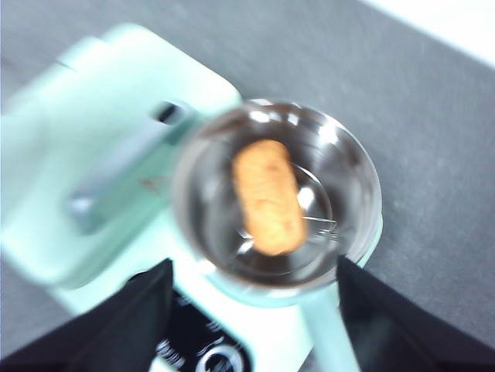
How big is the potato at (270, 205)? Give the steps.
Real size: about 9.0 cm
Edge pixels: (254, 142), (283, 253)
Size in pixels = sqrt((283 - 254)^2 + (253 - 142)^2) = 115 px
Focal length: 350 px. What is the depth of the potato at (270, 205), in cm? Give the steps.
Distance from the camera = focal length * real size / size in pixels = 350 * 9.0 / 115 = 27.4 cm
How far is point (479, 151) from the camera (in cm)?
44.6
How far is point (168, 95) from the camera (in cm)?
34.9
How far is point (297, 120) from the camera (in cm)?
27.9
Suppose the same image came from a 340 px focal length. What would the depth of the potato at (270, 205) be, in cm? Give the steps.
Distance from the camera = focal length * real size / size in pixels = 340 * 9.0 / 115 = 26.6 cm
